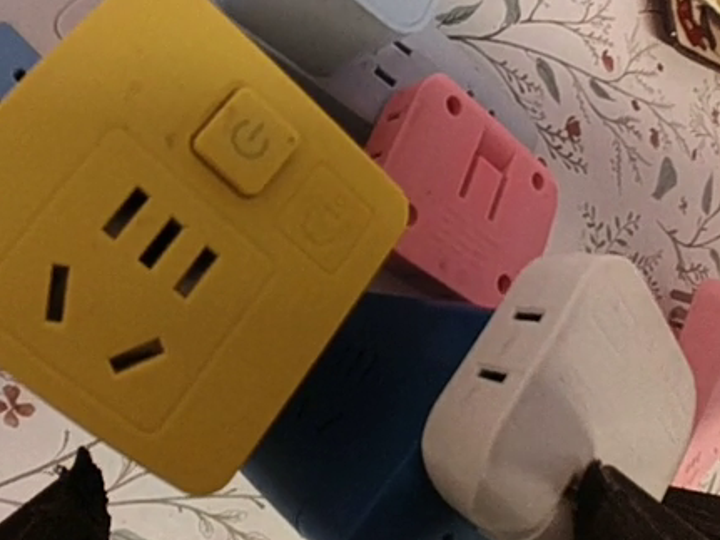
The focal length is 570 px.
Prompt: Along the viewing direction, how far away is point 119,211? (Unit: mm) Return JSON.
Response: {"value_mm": 71}

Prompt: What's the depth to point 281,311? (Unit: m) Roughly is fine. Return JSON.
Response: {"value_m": 0.08}

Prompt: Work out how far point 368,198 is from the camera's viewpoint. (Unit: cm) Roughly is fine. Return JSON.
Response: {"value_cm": 9}

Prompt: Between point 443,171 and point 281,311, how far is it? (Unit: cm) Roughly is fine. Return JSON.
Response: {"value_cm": 8}

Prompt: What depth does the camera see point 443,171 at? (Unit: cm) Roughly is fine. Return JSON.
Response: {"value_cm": 15}

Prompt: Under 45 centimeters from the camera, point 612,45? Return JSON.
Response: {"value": true}

